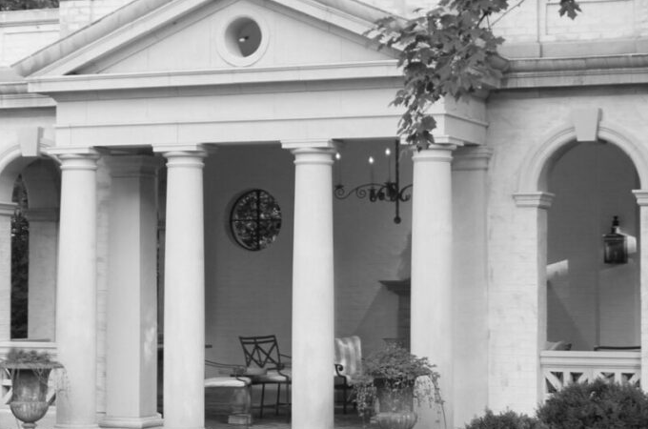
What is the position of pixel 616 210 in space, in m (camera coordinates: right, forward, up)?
(3.82, 21.05, 0.05)

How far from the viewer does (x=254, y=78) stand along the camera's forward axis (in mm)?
15995

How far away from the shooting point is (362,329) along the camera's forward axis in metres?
21.5

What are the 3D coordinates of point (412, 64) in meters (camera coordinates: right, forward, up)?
(0.67, 12.32, 1.14)

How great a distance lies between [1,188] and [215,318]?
450 centimetres

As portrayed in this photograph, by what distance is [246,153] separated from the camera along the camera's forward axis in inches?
856

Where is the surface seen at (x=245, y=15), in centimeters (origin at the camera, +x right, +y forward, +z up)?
(-79, 1629, 200)

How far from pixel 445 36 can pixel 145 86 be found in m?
5.09

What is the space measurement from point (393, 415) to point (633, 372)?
2.61m

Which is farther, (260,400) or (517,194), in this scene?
(260,400)

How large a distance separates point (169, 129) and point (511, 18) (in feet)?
12.1

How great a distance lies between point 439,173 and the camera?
15610 mm

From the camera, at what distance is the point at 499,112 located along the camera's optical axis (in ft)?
53.8

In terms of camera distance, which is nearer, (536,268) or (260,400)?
(536,268)

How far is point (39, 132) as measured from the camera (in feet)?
59.4

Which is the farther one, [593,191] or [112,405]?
[593,191]

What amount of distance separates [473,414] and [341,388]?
4987mm

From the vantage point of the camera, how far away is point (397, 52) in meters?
13.0

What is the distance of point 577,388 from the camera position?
15.0 metres

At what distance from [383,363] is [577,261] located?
6.79 m

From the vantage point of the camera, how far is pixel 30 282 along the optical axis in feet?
66.3
